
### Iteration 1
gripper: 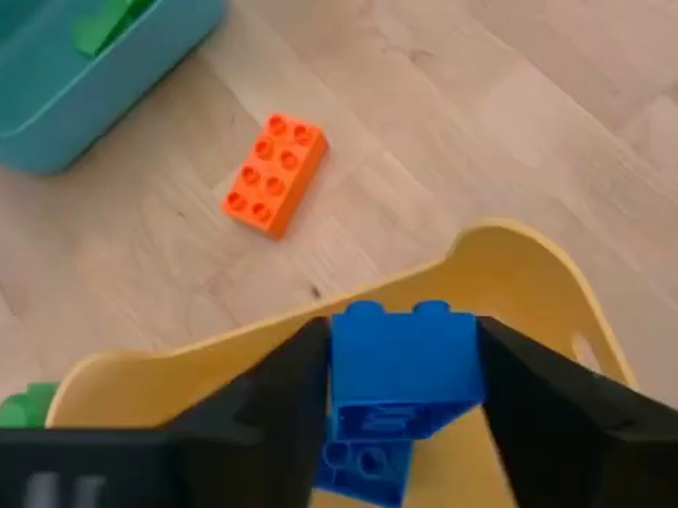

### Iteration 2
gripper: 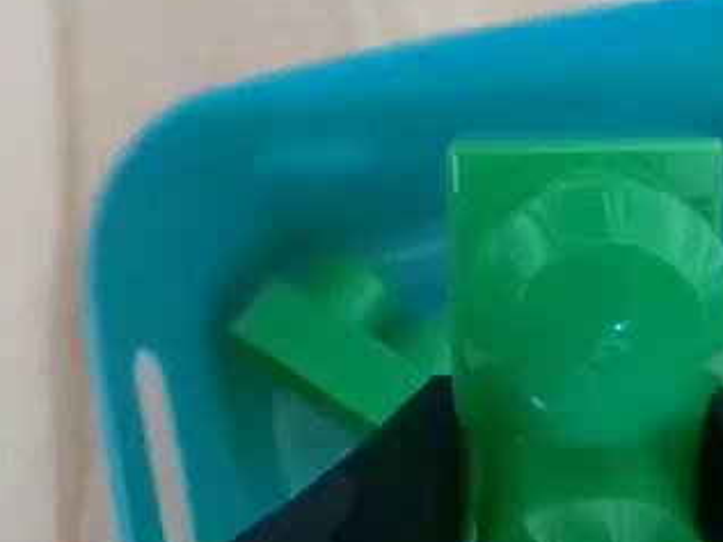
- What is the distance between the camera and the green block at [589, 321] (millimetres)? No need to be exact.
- Maybe 74 mm.
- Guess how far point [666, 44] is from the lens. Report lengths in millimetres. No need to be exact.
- It's 186 mm away.
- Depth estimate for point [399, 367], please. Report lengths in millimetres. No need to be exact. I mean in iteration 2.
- Roughly 195 mm.
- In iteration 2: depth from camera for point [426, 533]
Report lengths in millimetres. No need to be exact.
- 72 mm.
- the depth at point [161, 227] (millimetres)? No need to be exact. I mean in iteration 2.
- Looks like 184 mm.
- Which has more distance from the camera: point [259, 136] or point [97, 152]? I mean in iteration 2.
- Point [97, 152], I'd say.
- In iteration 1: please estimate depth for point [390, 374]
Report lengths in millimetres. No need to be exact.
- The depth is 94 mm.
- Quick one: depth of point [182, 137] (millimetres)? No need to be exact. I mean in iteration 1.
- It's roughly 287 mm from the lens.
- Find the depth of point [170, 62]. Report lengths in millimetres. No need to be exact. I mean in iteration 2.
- About 267 mm from the camera.
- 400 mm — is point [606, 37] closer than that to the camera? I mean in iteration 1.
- yes
